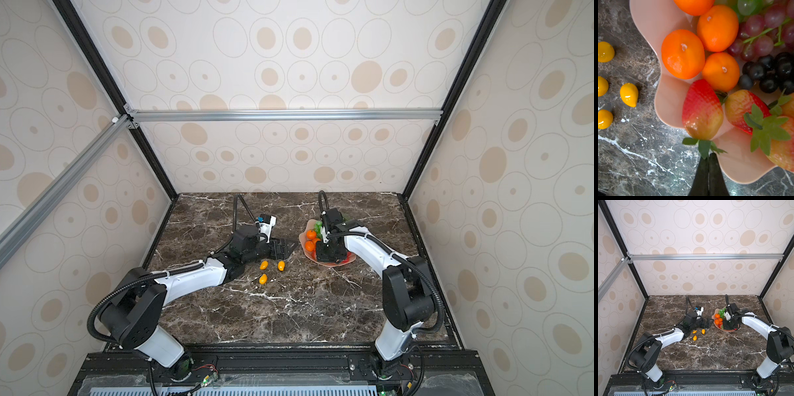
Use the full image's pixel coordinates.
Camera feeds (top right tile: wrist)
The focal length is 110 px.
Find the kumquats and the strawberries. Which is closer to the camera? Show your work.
Kumquats: pixel (629, 94), depth ≈ 17.8 cm
Strawberries: pixel (702, 109), depth ≈ 9.0 cm
Comparison: 9.0 < 17.8
Closer: strawberries
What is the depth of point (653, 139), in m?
0.212
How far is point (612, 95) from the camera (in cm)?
21.3
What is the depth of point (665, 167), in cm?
22.0
